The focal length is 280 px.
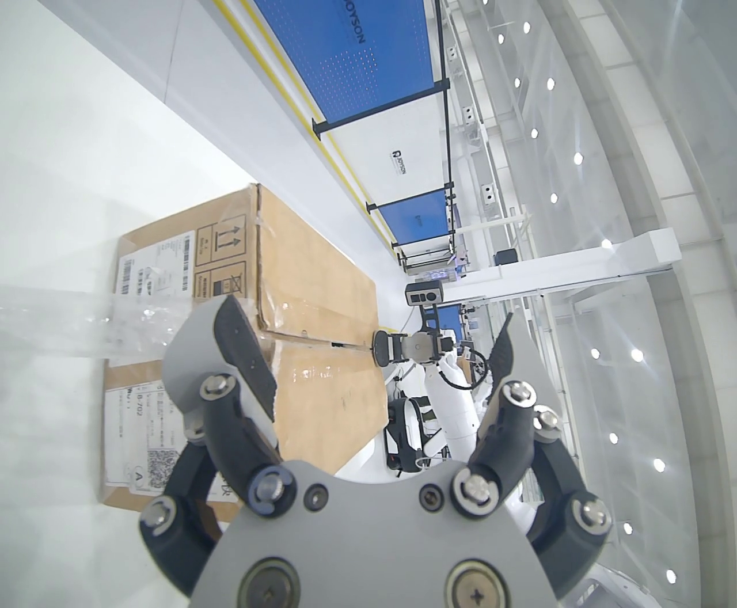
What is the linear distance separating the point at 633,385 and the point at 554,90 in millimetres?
6739

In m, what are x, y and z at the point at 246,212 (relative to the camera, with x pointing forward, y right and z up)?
(0.205, -0.097, 0.070)

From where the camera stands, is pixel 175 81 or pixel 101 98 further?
pixel 175 81

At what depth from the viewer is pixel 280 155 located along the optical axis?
1756 mm

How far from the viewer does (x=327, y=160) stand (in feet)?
8.440

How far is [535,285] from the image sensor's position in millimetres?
5711

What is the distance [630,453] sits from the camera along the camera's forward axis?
5.517 m

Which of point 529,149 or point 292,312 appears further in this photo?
point 529,149

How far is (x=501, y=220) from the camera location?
600.7cm

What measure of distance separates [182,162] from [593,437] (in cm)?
837.6

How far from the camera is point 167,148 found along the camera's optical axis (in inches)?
12.49

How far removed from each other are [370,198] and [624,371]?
662.9 cm

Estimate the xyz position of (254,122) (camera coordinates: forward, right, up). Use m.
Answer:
(1.533, -0.696, 1.046)

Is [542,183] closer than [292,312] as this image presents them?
No

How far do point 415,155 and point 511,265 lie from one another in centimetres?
399.3

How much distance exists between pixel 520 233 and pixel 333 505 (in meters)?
7.066

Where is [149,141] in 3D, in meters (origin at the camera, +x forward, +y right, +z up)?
(0.296, -0.257, 0.185)

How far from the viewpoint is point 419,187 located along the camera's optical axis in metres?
3.344

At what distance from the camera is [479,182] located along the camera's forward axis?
609.7 centimetres

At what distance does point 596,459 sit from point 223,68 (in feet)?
28.369

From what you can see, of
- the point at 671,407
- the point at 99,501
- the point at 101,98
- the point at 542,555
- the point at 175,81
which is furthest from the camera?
the point at 671,407

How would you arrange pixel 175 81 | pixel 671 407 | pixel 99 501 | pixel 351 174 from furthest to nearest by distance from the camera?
pixel 671 407
pixel 351 174
pixel 175 81
pixel 99 501

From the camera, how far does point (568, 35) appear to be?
209.29 inches
